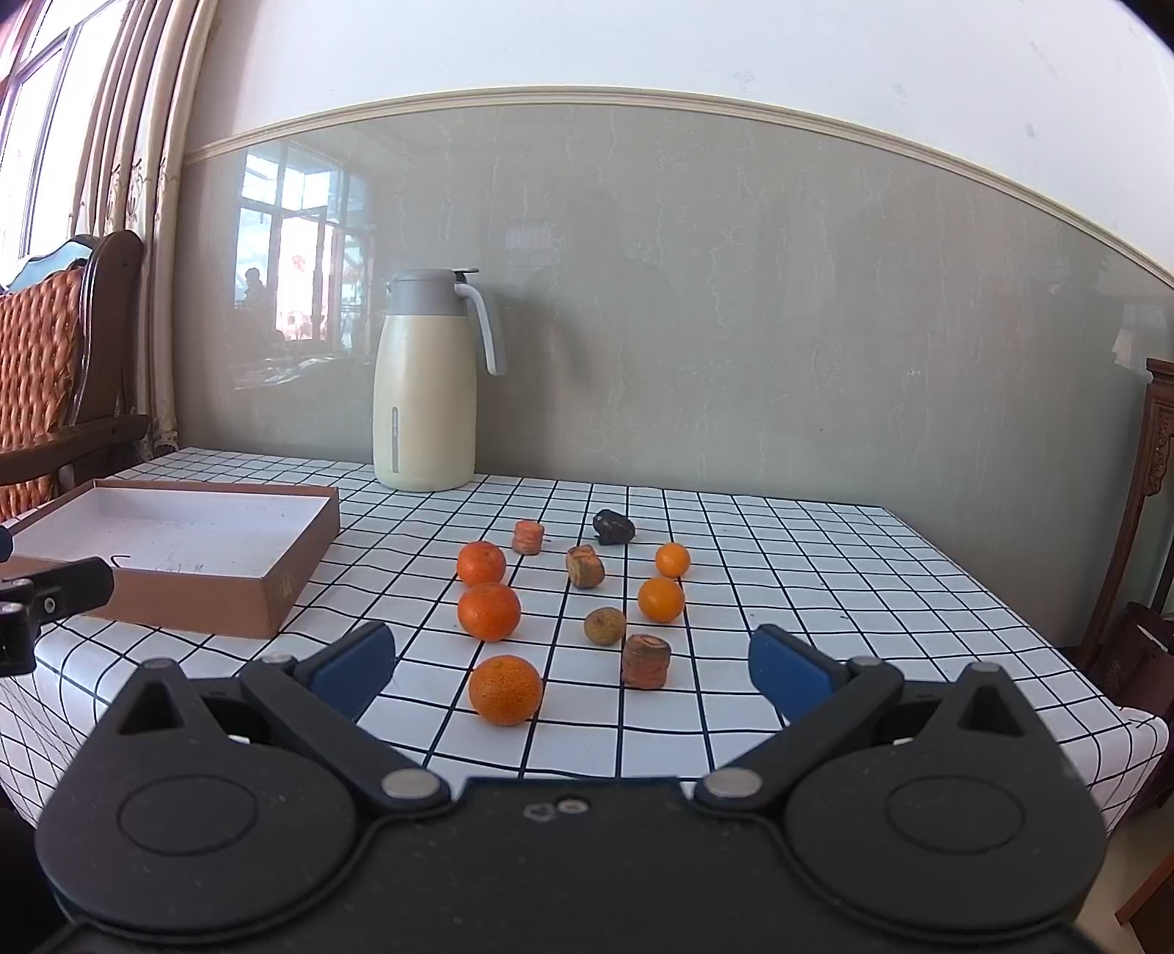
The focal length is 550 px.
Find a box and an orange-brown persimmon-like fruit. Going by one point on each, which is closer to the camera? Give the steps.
Box: at (202, 558), depth ≈ 41.9 cm
Orange-brown persimmon-like fruit: at (486, 610), depth ≈ 35.0 cm
Comparison: 35.0 < 41.9
Closer to the camera: orange-brown persimmon-like fruit
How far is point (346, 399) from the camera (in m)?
0.79
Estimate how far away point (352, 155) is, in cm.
67.8
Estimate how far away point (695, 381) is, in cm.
73.5
